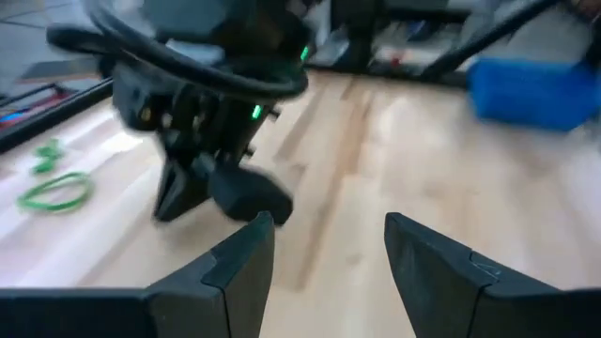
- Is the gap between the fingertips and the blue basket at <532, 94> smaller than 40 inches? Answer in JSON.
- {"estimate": true}
